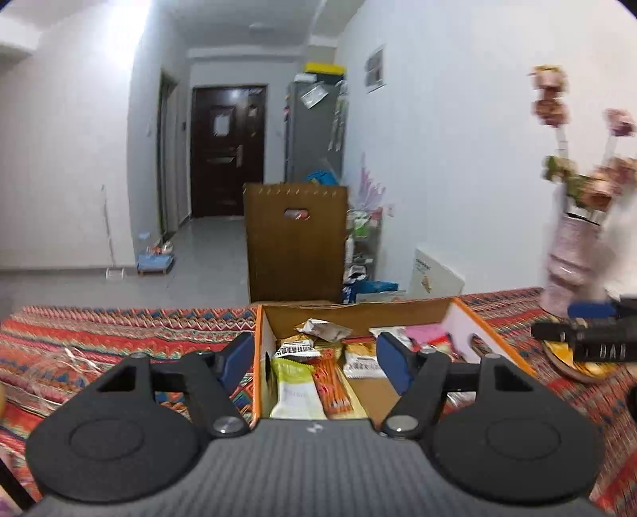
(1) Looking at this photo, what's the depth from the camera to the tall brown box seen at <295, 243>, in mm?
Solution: That's 1087 mm.
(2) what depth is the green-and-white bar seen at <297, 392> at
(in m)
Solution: Roughly 0.284 m.
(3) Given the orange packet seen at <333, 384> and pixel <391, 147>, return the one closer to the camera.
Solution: The orange packet seen at <333, 384> is nearer.
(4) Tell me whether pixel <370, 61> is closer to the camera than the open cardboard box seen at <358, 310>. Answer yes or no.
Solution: no
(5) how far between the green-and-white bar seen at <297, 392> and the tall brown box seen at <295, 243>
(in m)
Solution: Around 0.833 m.
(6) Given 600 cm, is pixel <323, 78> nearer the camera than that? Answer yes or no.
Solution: yes
